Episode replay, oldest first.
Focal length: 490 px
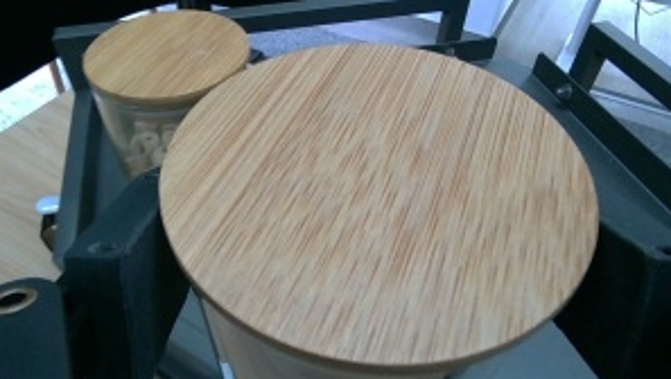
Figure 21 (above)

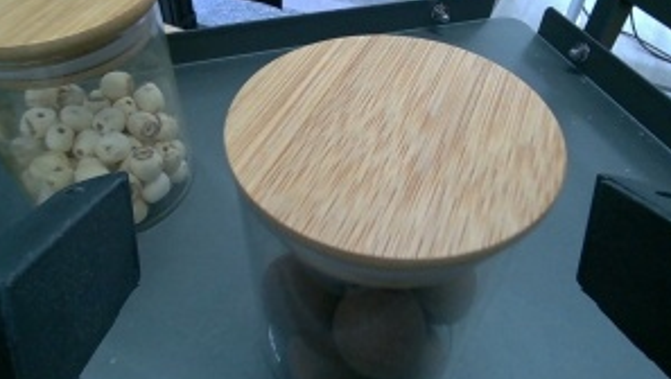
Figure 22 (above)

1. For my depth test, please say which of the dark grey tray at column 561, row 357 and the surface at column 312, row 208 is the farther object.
The dark grey tray at column 561, row 357.
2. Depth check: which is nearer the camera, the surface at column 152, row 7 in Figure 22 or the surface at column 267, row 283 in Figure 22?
The surface at column 267, row 283 in Figure 22.
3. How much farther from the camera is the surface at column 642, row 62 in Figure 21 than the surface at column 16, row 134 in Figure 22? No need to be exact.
11 centimeters.
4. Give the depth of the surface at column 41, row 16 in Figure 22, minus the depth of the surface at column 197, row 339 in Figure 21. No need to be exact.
-6 centimeters.
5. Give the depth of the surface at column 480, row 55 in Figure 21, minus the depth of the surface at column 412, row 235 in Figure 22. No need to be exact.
26 centimeters.
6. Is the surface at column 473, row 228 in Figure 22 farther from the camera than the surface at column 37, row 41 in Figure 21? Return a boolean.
False
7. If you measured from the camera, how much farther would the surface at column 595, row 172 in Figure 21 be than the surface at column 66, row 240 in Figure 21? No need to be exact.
About 7 centimeters.
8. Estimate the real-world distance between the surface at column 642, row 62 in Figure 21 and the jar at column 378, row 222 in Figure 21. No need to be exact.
About 25 centimeters.
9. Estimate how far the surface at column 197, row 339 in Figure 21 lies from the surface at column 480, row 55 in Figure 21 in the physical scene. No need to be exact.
About 26 centimeters.
